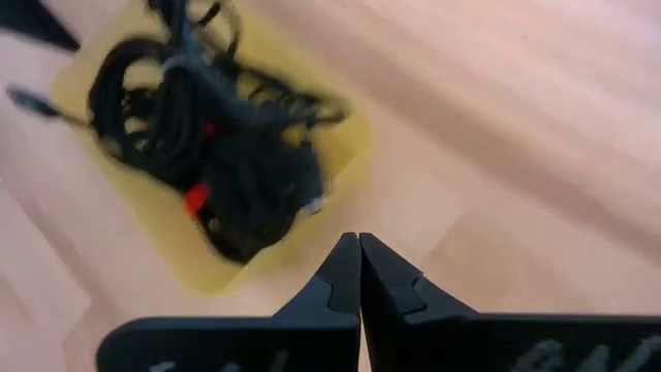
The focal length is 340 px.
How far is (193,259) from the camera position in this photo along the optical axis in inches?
9.71

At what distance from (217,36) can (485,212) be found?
25.2cm

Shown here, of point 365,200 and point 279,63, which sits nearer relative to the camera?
point 365,200

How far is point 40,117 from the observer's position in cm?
30.9

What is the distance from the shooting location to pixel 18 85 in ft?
1.07

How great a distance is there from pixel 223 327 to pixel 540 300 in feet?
0.72

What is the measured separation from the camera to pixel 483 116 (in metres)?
0.23

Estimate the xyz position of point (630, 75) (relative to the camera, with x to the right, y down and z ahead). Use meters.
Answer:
(0.192, -0.072, 0.210)

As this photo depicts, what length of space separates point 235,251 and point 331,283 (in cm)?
15.5

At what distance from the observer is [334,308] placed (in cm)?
6.0

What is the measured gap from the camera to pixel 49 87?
31.5 cm

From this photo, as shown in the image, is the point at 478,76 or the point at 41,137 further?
the point at 41,137

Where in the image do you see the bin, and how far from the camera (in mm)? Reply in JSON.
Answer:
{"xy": [346, 140], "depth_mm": 241}

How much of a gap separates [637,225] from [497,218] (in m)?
0.08

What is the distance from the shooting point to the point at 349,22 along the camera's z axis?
25.9 cm

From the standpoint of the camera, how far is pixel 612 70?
213 millimetres

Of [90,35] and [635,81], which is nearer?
[635,81]

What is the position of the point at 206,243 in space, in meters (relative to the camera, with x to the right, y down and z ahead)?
(-0.090, 0.040, 0.247)
